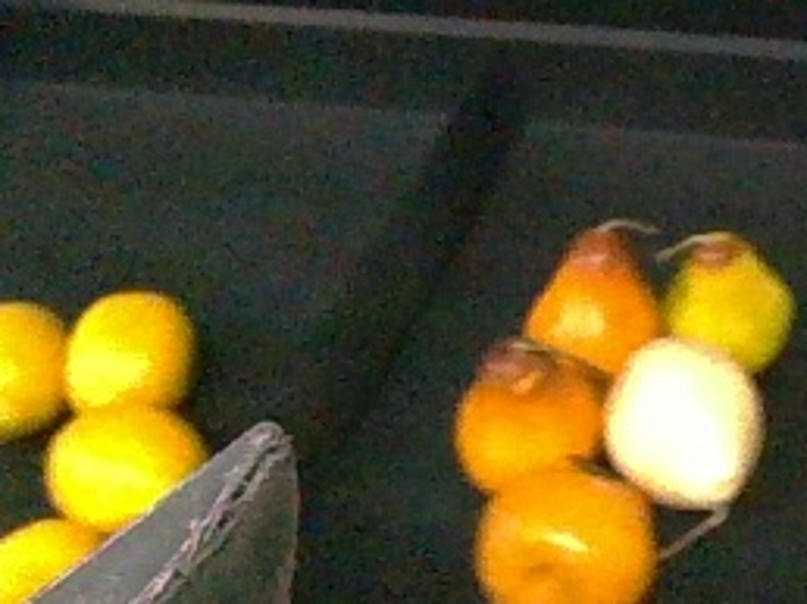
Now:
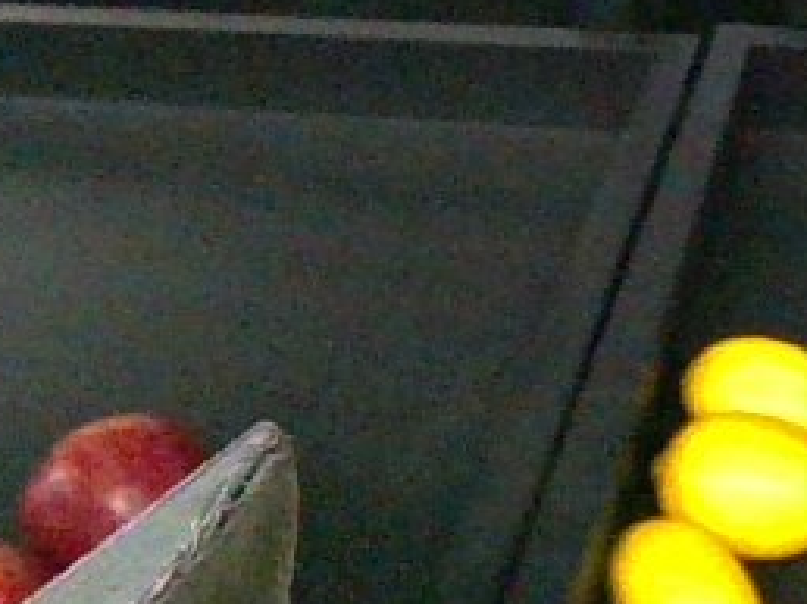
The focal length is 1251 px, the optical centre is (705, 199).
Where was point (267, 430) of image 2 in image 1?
on the gripper
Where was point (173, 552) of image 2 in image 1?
on the gripper
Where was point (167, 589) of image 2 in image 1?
on the gripper
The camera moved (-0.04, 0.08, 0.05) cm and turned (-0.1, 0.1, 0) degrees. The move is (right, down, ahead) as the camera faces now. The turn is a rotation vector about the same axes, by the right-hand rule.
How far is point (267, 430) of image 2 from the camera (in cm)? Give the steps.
Match in image 1: it moves with the camera, so can't triangulate
Depth ≈ 9.7 cm
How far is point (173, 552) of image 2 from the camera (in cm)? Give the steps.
Match in image 1: it moves with the camera, so can't triangulate
Depth ≈ 8.0 cm
